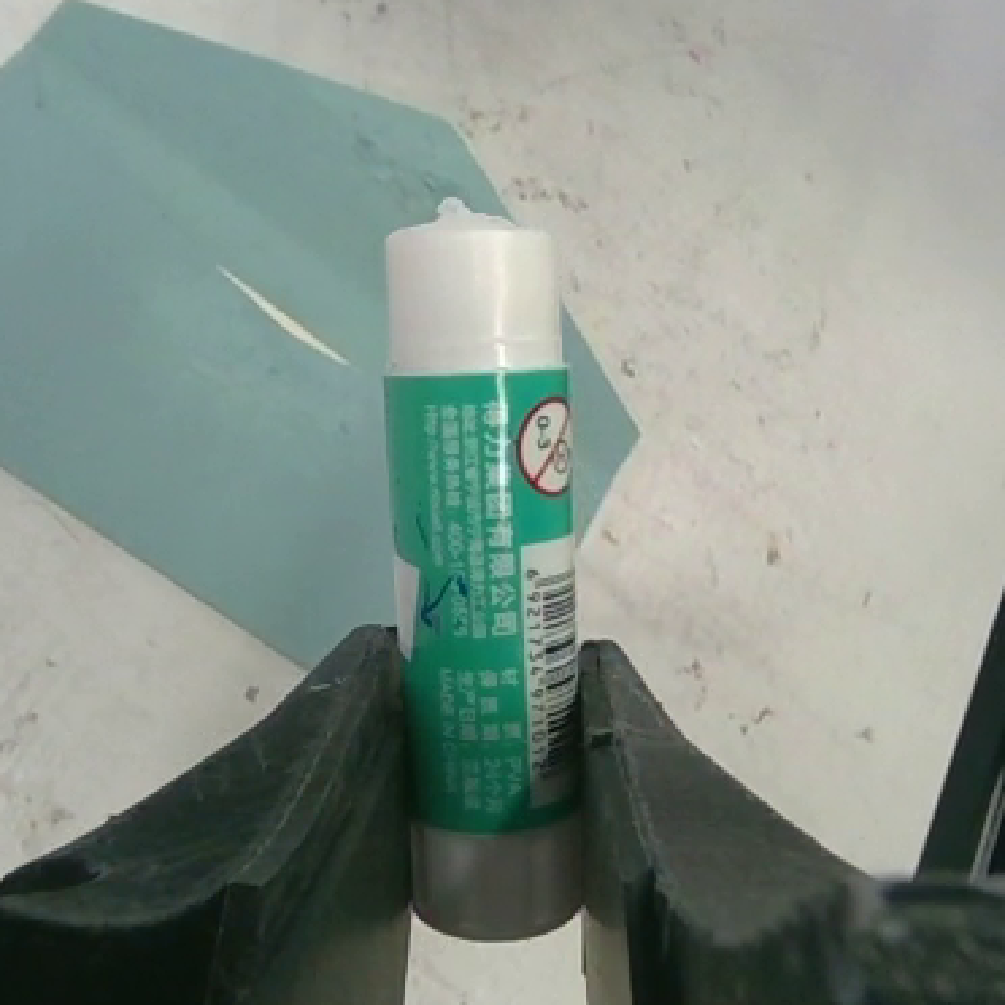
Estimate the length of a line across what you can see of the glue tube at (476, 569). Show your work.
Actual size: about 1.7 cm
Endpoints: (400, 573), (573, 565)
Size in the image = sqrt((573 - 400)^2 + (573 - 565)^2) = 173 px
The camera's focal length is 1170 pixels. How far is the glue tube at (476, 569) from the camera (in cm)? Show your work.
Distance = focal length * actual size / size in the image = 1170 * 1.7 / 173 = 11.5 cm
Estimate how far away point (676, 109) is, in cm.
45.3
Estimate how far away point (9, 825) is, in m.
0.281
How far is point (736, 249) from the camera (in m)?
0.445
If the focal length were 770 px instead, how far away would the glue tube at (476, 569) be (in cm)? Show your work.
Distance = focal length * actual size / size in the image = 770 * 1.7 / 173 = 7.6 cm
